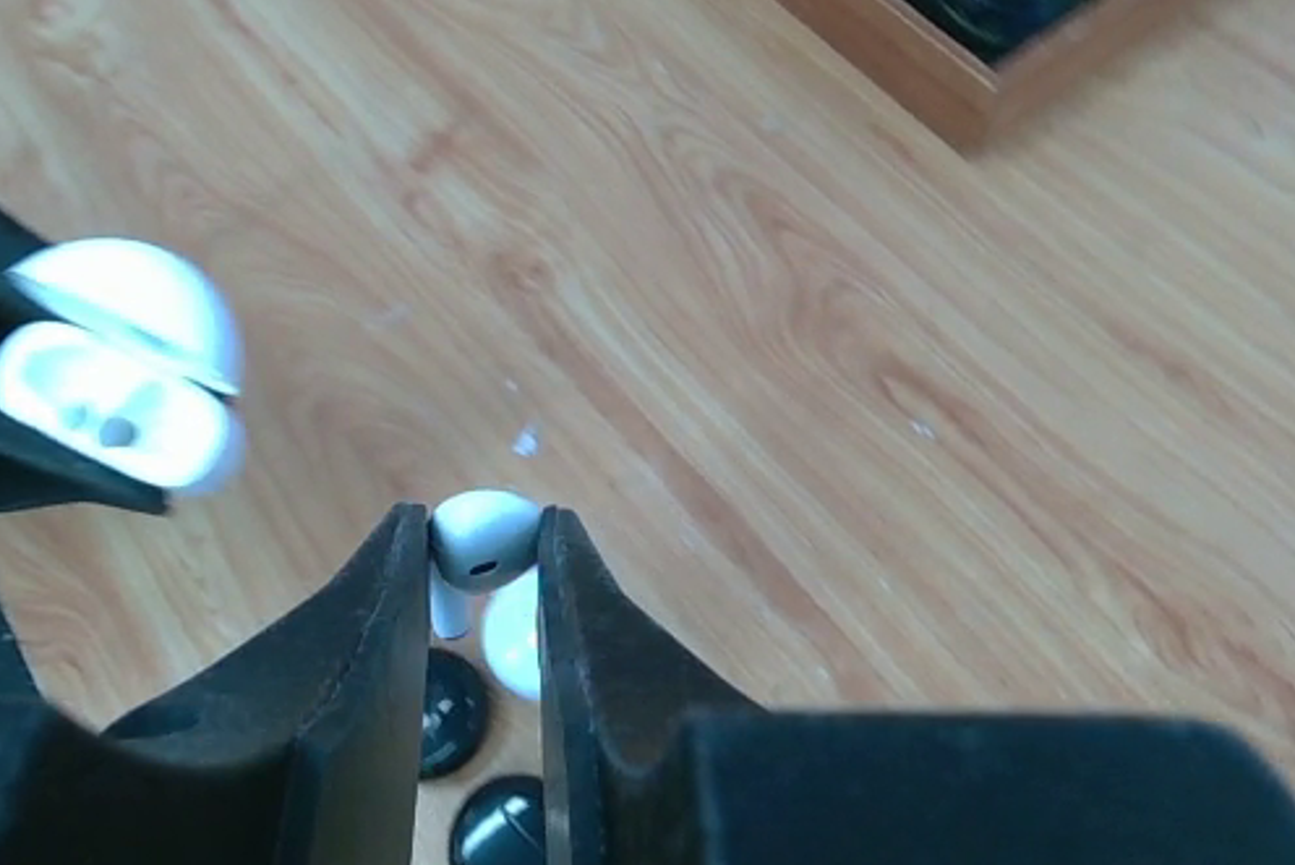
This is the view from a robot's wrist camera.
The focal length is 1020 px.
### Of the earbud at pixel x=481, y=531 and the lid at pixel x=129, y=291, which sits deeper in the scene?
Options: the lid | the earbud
the lid

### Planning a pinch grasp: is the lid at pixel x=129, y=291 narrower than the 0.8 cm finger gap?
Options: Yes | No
No

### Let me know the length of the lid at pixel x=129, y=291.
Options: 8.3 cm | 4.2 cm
4.2 cm

